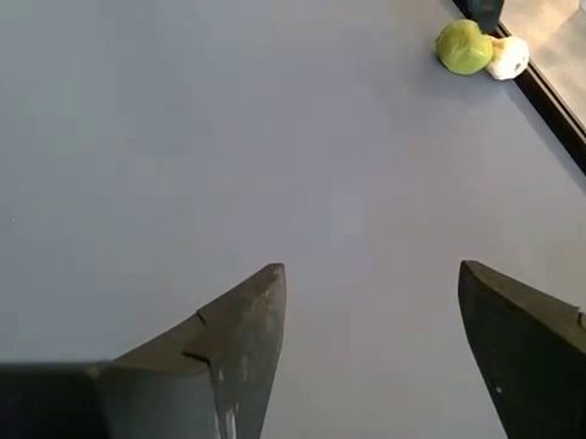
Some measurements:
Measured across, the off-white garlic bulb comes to 3.9 centimetres.
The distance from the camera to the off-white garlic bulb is 41.0 centimetres.
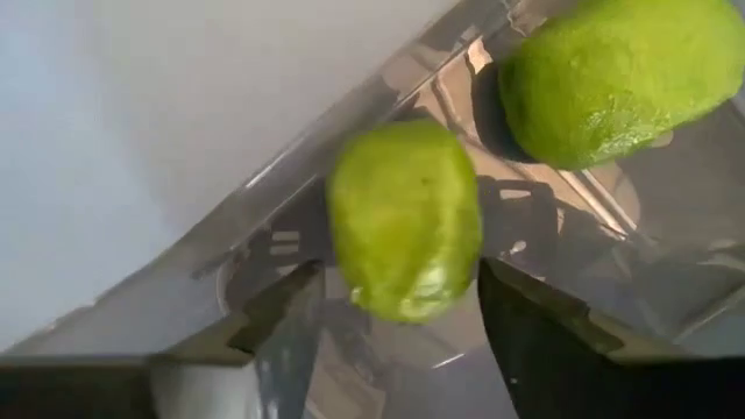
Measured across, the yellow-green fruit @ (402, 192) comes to 4.0 centimetres.
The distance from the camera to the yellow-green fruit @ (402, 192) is 9.9 centimetres.
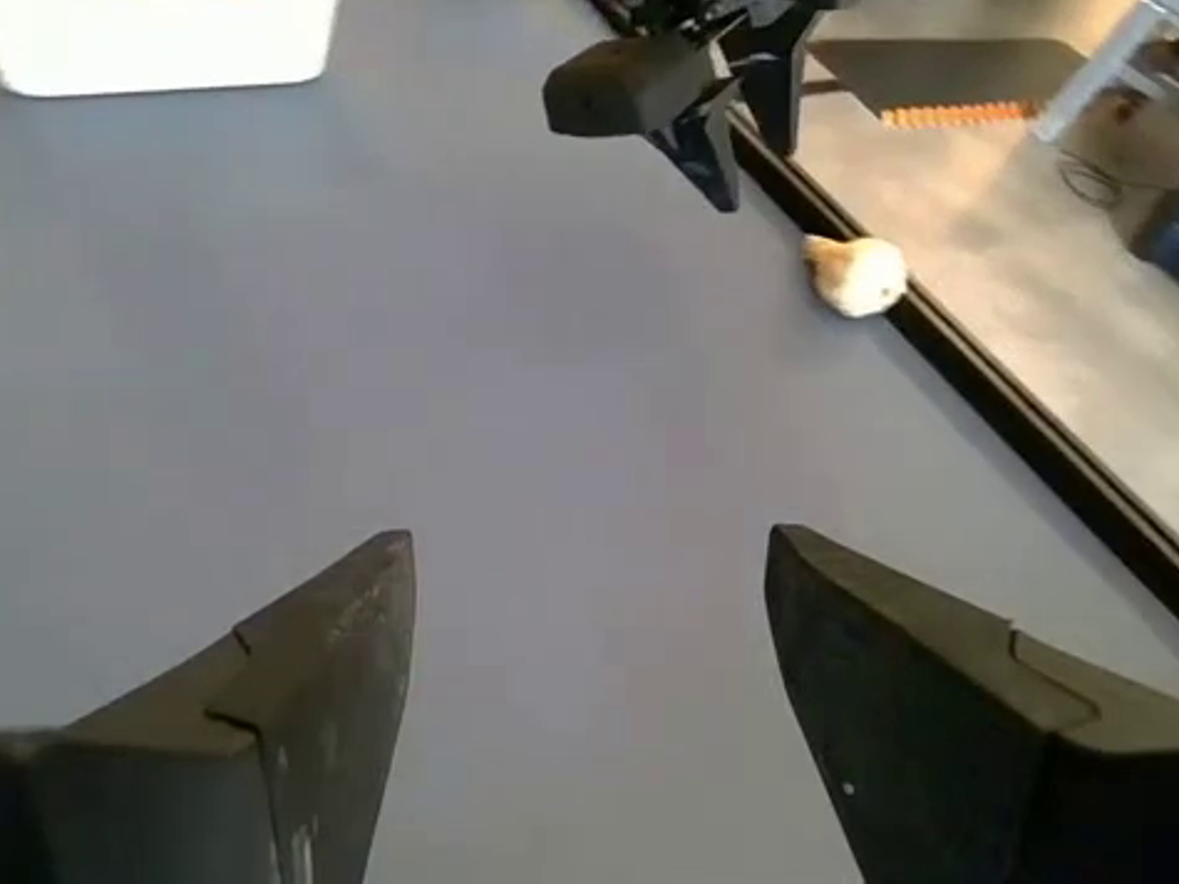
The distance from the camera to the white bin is 40.6 centimetres.
